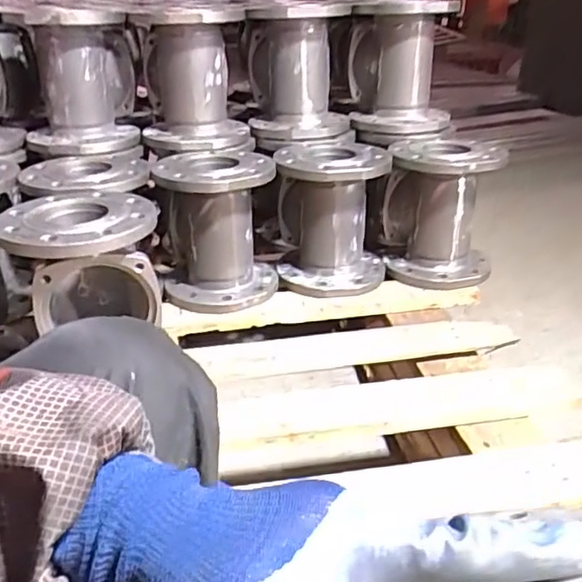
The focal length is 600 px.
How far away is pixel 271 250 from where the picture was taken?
4.002 feet

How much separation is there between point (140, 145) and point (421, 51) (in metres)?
0.52

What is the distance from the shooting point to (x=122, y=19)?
0.99m

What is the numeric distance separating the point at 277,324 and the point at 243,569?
30.81 inches

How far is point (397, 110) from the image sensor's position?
1.11 m

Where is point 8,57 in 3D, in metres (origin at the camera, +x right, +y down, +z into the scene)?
(-0.538, -0.444, 1.150)

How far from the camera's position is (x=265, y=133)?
1089 mm

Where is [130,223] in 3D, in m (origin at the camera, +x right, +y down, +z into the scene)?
(-0.194, -0.081, 0.730)

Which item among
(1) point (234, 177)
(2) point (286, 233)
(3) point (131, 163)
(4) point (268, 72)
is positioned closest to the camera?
(1) point (234, 177)

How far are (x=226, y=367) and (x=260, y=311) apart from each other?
161mm

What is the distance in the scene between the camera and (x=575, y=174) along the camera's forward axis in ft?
6.46

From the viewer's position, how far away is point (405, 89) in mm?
1108

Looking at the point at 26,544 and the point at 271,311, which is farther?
the point at 271,311

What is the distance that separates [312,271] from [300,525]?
2.759 ft

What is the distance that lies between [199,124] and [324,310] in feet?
1.27

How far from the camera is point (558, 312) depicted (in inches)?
49.12

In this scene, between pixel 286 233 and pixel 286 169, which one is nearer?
pixel 286 169

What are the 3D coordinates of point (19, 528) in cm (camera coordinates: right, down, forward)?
(-10.1, 8.8, 22.4)

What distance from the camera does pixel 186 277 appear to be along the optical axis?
3.383 ft

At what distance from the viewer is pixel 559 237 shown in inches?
65.64

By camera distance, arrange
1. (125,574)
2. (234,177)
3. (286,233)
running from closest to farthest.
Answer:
(125,574) → (234,177) → (286,233)

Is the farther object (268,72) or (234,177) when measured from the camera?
(268,72)

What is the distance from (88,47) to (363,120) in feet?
1.60
